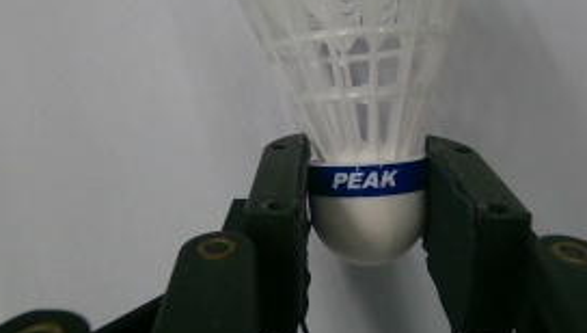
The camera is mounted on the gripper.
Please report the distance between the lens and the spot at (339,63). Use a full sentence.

The spot at (339,63) appears at a camera distance of 69 mm.

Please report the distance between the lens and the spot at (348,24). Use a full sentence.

The spot at (348,24) appears at a camera distance of 67 mm.

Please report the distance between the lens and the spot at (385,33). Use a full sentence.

The spot at (385,33) appears at a camera distance of 68 mm.

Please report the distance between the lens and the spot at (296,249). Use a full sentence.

The spot at (296,249) appears at a camera distance of 71 mm.

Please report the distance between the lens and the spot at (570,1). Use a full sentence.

The spot at (570,1) appears at a camera distance of 132 mm.

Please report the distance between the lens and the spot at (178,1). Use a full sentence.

The spot at (178,1) appears at a camera distance of 147 mm.

